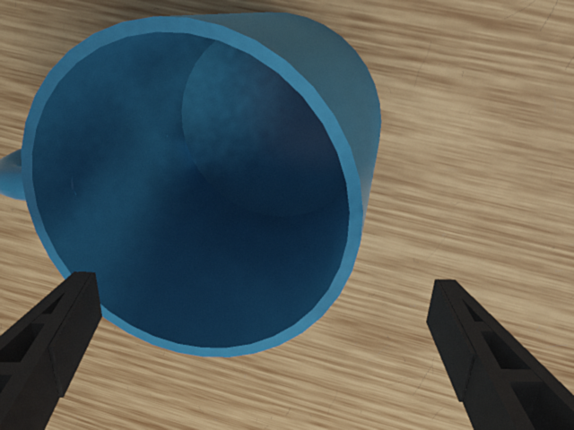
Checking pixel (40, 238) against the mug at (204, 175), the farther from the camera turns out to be the mug at (204, 175).
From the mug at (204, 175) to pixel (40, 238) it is 0.095 metres.
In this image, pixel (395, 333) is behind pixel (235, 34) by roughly 0.132 metres.
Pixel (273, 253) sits 0.186 metres from the camera.
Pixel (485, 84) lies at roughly 0.188 metres from the camera.
